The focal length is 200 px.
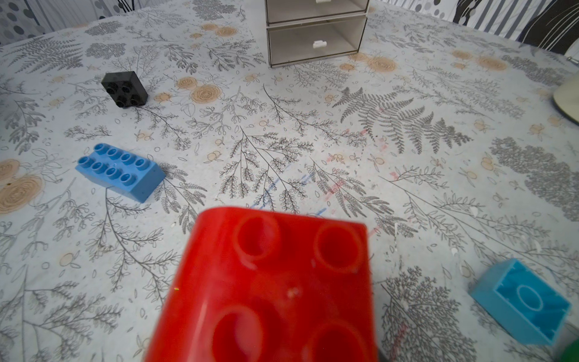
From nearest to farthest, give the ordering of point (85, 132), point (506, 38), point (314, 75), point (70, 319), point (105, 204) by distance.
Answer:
point (70, 319) < point (105, 204) < point (85, 132) < point (314, 75) < point (506, 38)

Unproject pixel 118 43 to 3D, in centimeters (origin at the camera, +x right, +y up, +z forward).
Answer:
(-29.0, 22.0, 34.9)

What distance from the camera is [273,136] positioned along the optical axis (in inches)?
8.98

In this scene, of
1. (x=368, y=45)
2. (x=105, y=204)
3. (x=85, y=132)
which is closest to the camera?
(x=105, y=204)

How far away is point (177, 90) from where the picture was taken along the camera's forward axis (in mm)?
277

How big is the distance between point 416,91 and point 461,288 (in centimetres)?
23.2

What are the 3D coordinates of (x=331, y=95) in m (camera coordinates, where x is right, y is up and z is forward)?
(0.059, 0.105, 0.270)

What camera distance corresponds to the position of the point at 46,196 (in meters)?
0.186

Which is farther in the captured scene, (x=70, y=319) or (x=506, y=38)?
(x=506, y=38)

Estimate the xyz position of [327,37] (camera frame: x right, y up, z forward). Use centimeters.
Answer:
(6.1, 19.5, 29.7)

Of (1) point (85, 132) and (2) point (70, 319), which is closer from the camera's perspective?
(2) point (70, 319)

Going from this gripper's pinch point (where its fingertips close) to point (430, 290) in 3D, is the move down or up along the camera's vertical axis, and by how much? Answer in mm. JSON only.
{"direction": "down", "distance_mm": 22}

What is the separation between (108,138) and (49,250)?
0.118m

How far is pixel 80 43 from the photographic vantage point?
34.9 cm

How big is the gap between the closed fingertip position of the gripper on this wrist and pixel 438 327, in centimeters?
11.3

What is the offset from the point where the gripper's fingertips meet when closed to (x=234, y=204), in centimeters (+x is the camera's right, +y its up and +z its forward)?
(-4.7, 3.1, 8.6)

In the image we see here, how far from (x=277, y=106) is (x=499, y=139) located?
25.7 centimetres

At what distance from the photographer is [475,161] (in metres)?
0.210

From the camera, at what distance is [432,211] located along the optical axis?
0.178 meters

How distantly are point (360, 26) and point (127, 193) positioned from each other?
357 millimetres

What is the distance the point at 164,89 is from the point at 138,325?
260 millimetres

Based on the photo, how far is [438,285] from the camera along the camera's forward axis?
5.78 inches

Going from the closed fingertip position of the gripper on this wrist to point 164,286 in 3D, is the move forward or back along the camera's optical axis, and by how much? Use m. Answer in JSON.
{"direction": "forward", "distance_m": 0.050}

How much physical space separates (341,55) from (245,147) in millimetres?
230

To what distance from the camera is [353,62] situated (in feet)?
1.044

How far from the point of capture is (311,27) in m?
0.281

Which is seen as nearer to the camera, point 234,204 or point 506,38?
point 234,204
